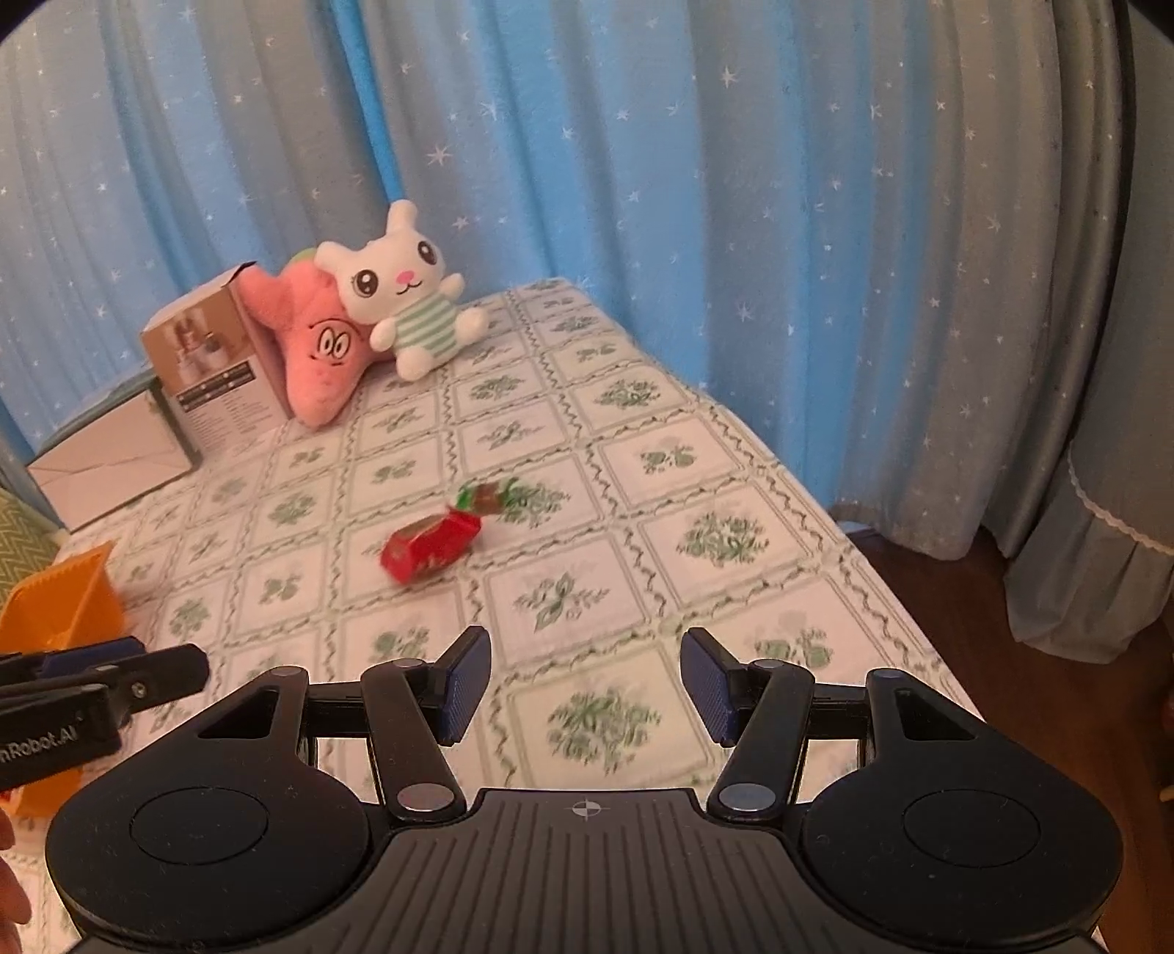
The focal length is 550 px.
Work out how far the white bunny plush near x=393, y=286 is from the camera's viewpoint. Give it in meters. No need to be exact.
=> It's about 0.50 meters away.
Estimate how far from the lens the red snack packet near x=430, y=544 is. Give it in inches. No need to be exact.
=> The camera is 13 inches from the red snack packet near x=430, y=544.
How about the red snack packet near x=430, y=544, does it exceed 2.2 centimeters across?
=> yes
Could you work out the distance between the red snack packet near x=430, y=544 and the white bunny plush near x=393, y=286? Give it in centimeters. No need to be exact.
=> Around 31 centimeters.
